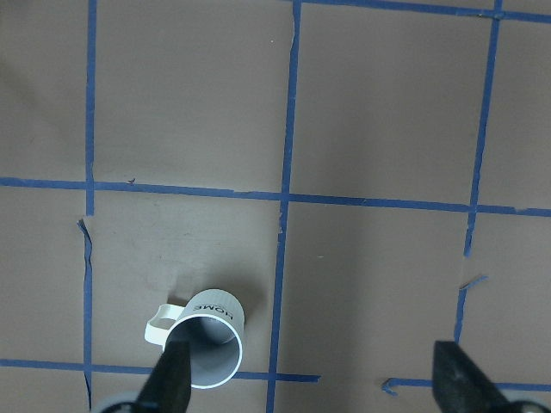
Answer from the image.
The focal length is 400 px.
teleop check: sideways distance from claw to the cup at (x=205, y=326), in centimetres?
Around 10.8 cm to the left.
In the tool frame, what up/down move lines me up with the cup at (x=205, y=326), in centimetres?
Move 13.4 cm down.
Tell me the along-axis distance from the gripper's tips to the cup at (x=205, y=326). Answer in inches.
Something like 13.4 in.
